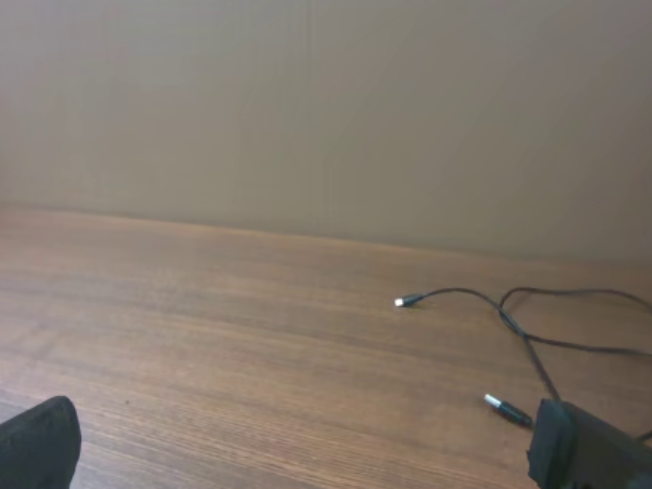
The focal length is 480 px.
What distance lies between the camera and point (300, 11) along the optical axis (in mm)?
570

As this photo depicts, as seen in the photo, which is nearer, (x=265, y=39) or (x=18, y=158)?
(x=265, y=39)

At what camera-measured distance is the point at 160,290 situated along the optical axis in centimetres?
53.7

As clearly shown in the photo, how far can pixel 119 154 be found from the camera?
0.725 m

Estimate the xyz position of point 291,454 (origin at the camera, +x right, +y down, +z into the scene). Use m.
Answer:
(-0.023, 0.143, 0.325)

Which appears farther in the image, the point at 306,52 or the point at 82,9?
the point at 82,9

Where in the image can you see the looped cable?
(600,349)

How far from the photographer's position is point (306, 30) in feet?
1.895

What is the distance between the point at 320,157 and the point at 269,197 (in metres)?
0.098

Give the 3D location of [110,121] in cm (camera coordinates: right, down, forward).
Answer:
(-32.3, -18.3, 70.6)

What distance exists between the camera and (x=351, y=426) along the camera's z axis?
1.145ft

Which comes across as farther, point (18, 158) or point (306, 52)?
point (18, 158)

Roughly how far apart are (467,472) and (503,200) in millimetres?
368

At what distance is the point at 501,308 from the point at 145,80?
1.803 feet

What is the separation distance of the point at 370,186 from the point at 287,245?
0.135 m

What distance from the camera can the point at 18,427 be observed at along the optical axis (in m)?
0.075

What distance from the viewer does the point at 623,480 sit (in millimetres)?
72

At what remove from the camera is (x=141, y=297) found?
0.523 metres
